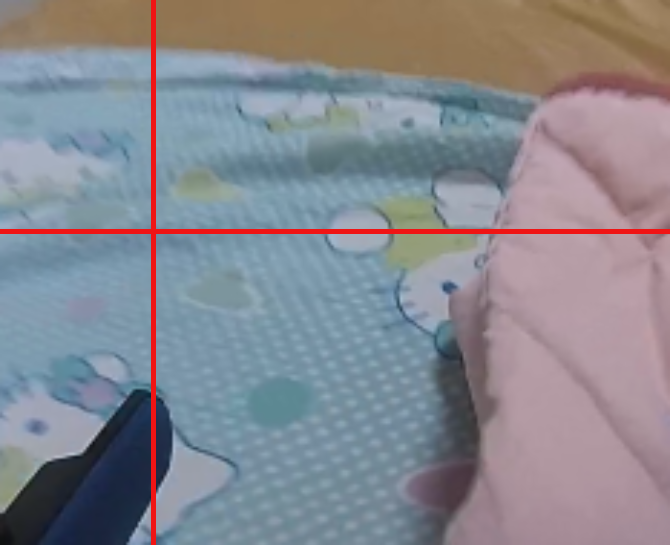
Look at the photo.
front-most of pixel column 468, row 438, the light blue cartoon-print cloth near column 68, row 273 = pixel column 468, row 438
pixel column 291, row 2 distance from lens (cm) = 46
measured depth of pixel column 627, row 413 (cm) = 11
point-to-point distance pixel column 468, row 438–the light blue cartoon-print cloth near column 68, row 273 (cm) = 18
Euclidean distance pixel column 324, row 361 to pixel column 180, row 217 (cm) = 10
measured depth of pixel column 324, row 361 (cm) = 23
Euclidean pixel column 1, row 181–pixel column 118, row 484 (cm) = 27
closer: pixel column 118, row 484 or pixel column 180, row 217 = pixel column 118, row 484
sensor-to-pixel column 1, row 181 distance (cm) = 30
